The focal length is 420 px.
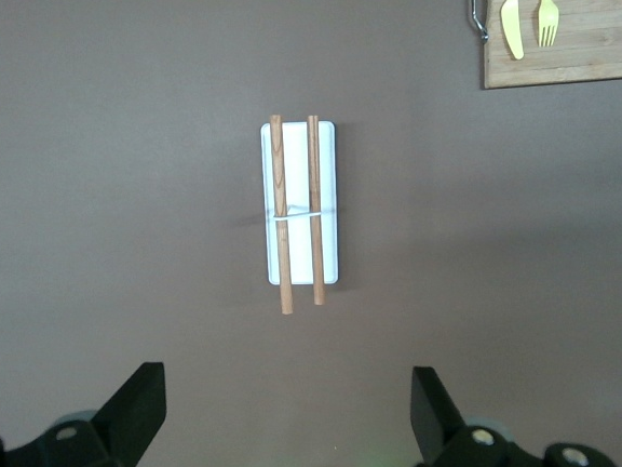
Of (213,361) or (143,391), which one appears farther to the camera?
(213,361)

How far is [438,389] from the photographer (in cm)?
13.1

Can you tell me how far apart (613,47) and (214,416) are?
2.672 ft

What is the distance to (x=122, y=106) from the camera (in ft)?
2.018

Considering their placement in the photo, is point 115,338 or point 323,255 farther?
point 115,338

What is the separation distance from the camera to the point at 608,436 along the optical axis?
2.208ft

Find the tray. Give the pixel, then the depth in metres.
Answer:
(328, 261), 0.625 metres

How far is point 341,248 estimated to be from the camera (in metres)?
0.639

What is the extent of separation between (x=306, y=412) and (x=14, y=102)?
0.657 m

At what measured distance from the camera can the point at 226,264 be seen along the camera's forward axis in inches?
25.60

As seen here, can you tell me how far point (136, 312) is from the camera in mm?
670

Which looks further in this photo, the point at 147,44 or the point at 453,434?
the point at 147,44

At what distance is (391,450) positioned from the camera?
2.278 feet

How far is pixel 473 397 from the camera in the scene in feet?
2.204

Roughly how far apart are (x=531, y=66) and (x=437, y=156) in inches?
6.82

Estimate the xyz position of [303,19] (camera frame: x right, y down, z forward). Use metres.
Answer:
(-0.010, -0.300, 0.584)

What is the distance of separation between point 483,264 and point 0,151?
2.472ft

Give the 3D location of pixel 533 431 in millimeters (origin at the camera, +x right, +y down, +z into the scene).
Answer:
(366, 325, 677)
